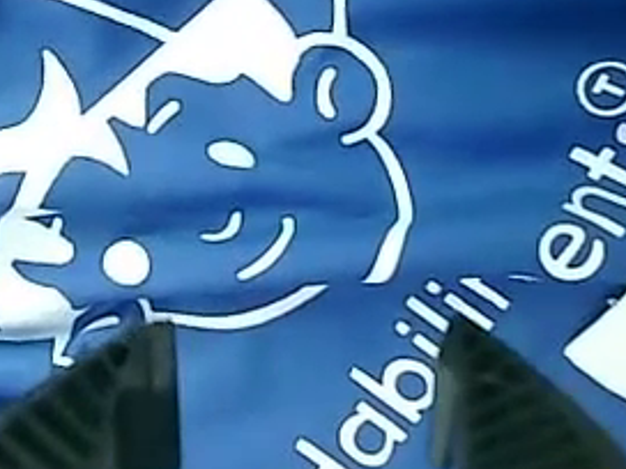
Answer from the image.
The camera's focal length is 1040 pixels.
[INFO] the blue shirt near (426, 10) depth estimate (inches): 8.8
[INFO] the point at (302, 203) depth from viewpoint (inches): 9.3
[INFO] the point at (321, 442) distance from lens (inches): 9.9
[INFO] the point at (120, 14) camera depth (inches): 9.0
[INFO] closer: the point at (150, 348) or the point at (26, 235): point at (150, 348)
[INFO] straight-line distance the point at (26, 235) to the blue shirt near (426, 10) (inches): 4.0
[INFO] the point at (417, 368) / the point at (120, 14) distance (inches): 4.2
